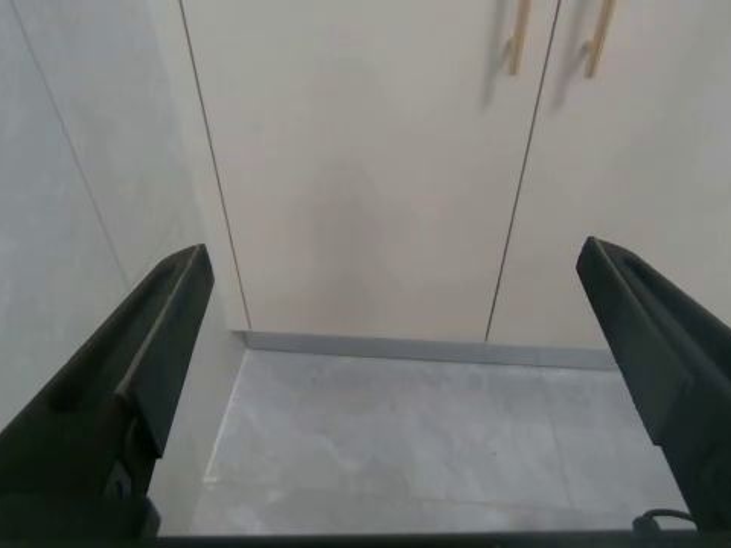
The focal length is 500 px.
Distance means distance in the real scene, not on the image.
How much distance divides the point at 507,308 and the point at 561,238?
0.471 feet

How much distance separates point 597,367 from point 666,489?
0.750 ft

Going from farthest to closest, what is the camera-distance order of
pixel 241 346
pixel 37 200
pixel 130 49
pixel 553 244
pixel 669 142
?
pixel 241 346, pixel 553 244, pixel 669 142, pixel 130 49, pixel 37 200

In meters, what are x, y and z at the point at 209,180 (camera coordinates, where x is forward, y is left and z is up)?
(0.658, 0.208, 0.125)

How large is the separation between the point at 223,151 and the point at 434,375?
1.756ft

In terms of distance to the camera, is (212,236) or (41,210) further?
(212,236)

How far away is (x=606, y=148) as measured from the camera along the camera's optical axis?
599mm

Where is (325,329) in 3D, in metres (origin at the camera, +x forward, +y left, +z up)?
(0.815, 0.065, -0.093)

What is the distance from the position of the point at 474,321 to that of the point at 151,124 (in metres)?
0.541

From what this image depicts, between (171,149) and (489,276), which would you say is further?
(489,276)

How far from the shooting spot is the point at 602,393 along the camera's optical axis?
0.870 metres

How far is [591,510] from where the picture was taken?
2.340ft

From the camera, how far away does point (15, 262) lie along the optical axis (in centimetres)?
36.6

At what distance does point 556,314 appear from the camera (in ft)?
2.536

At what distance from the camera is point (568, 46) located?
531 millimetres

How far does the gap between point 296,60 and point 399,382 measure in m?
0.567

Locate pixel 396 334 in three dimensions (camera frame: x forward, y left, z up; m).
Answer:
(0.816, -0.053, -0.100)

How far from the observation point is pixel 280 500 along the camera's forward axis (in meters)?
0.730

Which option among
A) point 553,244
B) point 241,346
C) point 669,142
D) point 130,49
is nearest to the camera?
point 130,49

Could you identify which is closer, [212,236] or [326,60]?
[326,60]

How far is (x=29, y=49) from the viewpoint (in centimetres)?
37.6

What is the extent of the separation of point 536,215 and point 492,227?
6.0cm

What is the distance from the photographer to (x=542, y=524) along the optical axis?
2.327 feet
